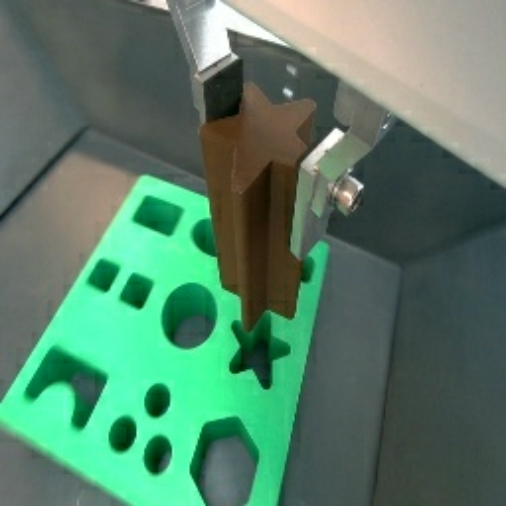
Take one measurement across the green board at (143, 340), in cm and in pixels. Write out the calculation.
Physical span ≈ 22.7 cm
Endpoints: (60, 308), (295, 401)
Span in the image = √((295 - 60)² + (401 - 308)²) = 253 px
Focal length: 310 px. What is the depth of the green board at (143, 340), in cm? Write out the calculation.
Distance from the camera = focal length × physical span / span in the image = 310 × 22.7 / 253 = 27.8 cm
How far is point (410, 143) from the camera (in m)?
0.305
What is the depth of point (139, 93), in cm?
42.0
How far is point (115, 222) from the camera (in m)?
0.341
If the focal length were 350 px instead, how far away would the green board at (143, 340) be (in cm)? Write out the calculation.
Distance from the camera = focal length × physical span / span in the image = 350 × 22.7 / 253 = 31.4 cm
